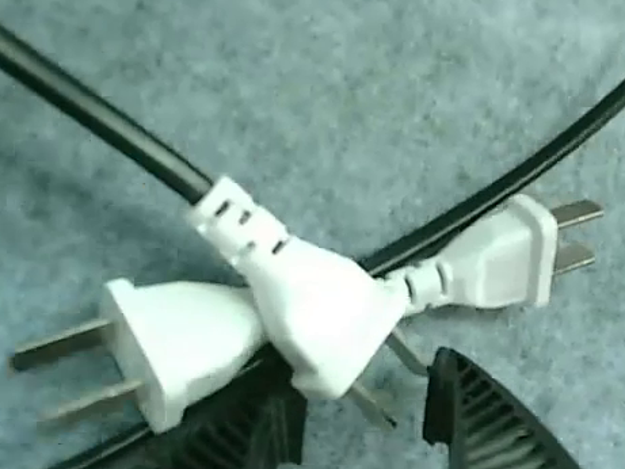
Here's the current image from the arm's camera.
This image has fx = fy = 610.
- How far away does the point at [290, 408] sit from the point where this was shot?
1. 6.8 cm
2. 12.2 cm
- 2
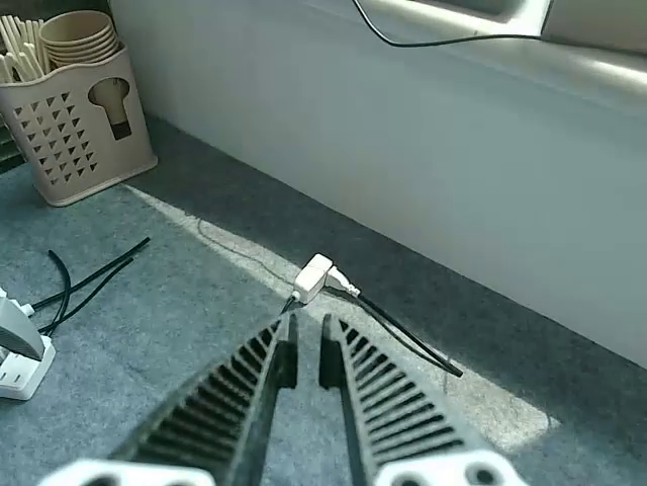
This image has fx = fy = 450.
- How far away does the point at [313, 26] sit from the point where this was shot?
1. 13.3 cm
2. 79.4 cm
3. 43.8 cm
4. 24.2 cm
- 3
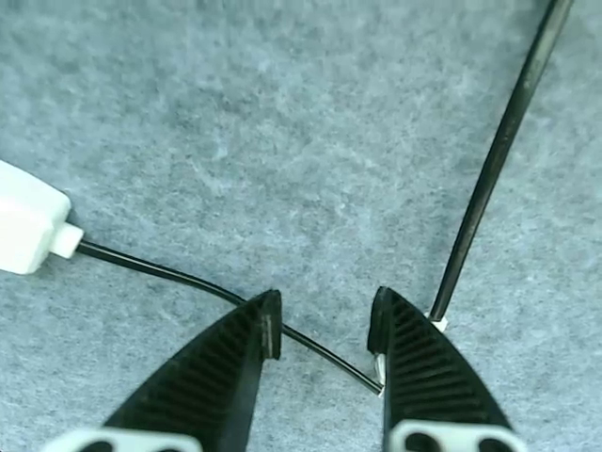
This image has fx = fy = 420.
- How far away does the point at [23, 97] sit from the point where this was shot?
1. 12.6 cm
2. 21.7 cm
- 1
